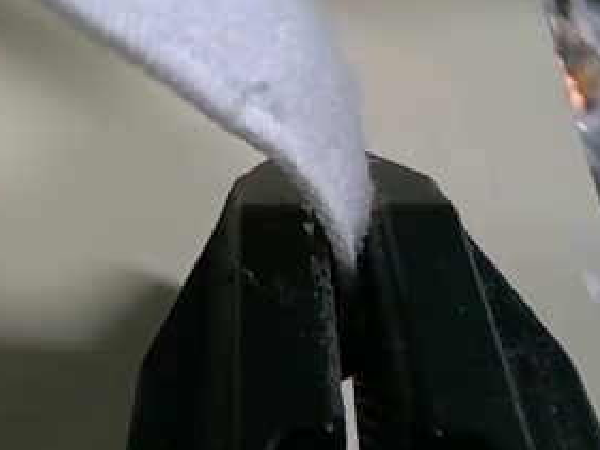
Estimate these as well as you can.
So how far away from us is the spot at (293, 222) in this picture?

7.2 cm

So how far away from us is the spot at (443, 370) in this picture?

6.3 cm

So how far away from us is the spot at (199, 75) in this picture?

6.0 cm

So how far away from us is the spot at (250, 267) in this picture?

6.8 cm

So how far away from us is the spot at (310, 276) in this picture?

6.8 cm

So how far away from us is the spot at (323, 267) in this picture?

6.9 cm

